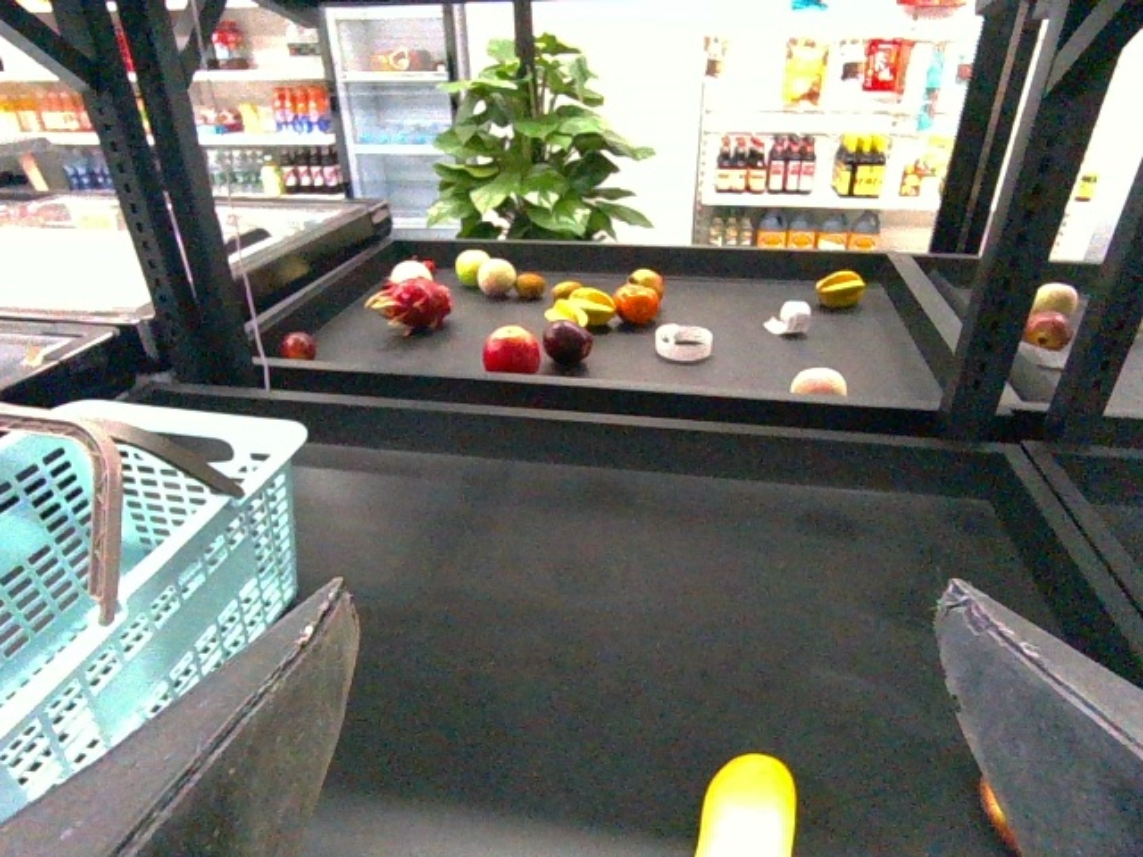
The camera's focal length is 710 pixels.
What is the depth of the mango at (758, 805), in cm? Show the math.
Actual span ≈ 6.6 cm
Endpoints: (702, 805), (797, 805)
Span in pixels = 797 - 702 = 95 px
Depth = focal length × actual span / span in pixels = 710 × 6.6 / 95 = 49.3 cm
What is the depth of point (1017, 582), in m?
0.727
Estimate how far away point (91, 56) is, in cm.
78.5
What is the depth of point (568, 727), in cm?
59.5
